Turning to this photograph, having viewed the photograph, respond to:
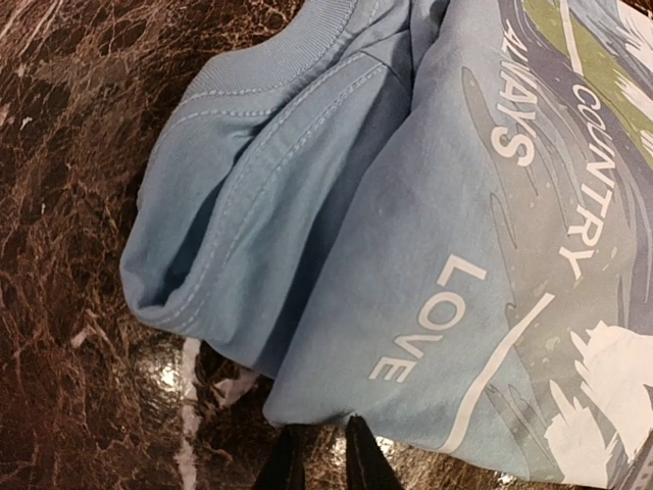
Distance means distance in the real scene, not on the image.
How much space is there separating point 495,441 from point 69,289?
14.5 cm

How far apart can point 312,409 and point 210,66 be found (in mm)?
98

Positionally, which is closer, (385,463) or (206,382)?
(385,463)

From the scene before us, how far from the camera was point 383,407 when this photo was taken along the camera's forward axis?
0.289 feet

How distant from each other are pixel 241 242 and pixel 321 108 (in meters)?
0.041

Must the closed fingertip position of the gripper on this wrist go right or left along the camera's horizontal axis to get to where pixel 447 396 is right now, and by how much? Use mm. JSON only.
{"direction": "right", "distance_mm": 34}

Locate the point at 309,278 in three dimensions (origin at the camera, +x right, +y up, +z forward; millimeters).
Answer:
(-2, -8, 92)

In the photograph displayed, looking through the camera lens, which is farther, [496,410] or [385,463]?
[496,410]

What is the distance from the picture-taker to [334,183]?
0.298ft

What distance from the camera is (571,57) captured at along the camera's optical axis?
9.9 centimetres

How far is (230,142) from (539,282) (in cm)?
8.8

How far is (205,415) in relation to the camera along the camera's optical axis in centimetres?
10.1

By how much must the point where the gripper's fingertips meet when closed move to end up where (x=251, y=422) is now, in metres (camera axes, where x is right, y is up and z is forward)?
(-0.024, -0.004, 0.011)

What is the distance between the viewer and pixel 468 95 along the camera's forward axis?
76mm

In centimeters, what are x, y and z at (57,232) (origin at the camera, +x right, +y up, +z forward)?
(-8.7, 0.5, 9.4)

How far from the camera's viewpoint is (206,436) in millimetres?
101

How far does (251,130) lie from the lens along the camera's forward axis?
8.7 centimetres

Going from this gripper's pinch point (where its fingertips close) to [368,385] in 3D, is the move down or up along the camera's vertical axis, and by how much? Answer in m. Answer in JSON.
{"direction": "up", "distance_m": 0.018}

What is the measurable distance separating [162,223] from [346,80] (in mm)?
62

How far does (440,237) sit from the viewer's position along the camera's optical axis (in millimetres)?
76

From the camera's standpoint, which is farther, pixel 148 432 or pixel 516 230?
pixel 148 432

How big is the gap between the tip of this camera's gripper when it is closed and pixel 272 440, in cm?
2.4

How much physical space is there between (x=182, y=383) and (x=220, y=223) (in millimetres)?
57

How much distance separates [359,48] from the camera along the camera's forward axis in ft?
0.324

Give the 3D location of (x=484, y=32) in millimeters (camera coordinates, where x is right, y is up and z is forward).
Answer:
(51, 65, 85)
